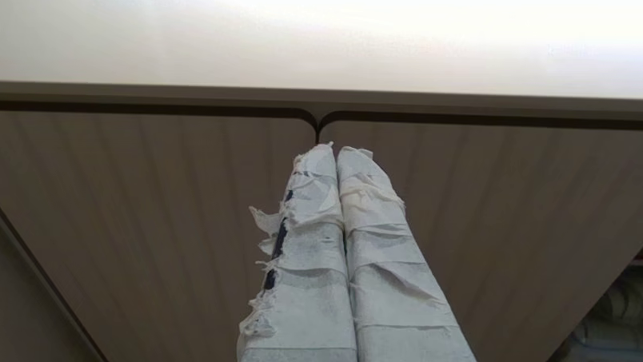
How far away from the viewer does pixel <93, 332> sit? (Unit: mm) About 960 mm.
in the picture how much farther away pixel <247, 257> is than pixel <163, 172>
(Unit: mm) About 134 mm.
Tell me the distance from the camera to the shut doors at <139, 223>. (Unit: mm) About 685 mm.
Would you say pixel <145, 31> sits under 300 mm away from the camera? No.
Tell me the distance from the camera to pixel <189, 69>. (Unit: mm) About 532 mm.
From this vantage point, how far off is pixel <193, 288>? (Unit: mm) About 814 mm.
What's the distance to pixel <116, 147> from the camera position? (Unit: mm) About 576 mm.
